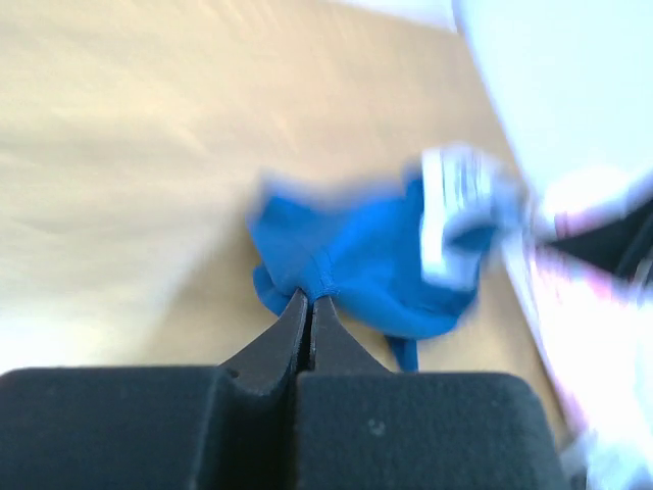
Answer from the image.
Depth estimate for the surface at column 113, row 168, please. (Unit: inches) 13.8
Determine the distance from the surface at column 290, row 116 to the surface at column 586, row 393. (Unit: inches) 21.6
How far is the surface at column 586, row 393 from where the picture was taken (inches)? 21.8
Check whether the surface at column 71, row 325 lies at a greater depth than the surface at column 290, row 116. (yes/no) No
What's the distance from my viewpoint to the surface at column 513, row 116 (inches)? 29.9
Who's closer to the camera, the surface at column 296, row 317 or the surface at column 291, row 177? surface at column 296, row 317
